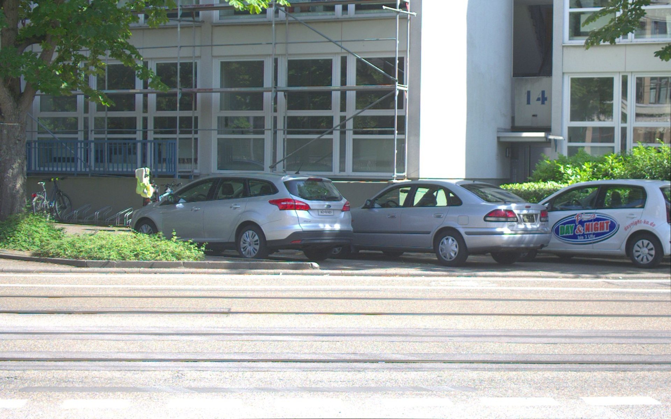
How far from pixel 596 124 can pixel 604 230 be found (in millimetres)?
13502

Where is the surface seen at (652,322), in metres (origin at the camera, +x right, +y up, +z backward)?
(3.31, -1.21, -12.42)

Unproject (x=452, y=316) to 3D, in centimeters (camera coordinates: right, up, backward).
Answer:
(127, -118, -1278)

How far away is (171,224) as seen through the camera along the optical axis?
68.5ft

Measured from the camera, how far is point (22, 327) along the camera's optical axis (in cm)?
1126

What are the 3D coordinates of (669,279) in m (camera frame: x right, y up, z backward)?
(5.10, -1.12, -18.18)

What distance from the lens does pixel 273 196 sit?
19.5 meters

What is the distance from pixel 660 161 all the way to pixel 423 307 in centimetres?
1483

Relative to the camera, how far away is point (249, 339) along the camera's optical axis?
1083 cm

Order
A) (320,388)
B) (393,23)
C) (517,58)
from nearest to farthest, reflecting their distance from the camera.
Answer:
1. (320,388)
2. (393,23)
3. (517,58)

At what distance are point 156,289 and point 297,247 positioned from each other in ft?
13.9

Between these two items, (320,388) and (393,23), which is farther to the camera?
(393,23)

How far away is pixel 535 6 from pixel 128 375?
29.1 metres

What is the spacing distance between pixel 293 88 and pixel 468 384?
64.8 ft

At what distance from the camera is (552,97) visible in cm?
3437

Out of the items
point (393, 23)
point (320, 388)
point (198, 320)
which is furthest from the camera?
point (393, 23)

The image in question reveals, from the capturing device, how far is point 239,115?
29.7 metres

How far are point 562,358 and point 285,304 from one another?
4.22 m

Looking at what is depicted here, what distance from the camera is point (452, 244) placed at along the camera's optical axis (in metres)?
19.7

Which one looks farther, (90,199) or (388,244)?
(90,199)

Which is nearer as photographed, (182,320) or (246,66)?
(182,320)

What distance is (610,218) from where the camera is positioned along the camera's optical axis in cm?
2012

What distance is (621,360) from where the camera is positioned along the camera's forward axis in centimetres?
1007
